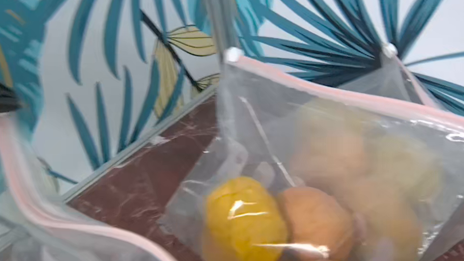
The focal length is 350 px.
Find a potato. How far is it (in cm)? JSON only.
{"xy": [322, 223], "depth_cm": 27.3}
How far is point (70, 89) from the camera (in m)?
0.509
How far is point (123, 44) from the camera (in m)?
0.544
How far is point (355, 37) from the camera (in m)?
0.480
